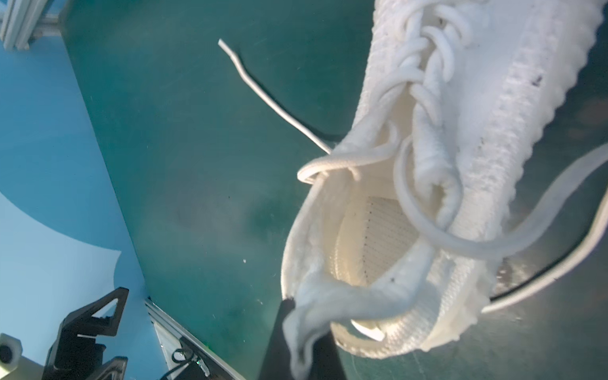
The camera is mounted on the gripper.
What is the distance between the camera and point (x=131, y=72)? I'd say 41.3cm.
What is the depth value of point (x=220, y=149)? It's about 33.6cm away.
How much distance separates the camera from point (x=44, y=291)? That's 64.3cm.
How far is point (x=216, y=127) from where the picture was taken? It's about 32.6cm away.
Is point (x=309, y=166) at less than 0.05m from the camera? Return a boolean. false
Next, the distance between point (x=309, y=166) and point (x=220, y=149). It's about 26.2cm.
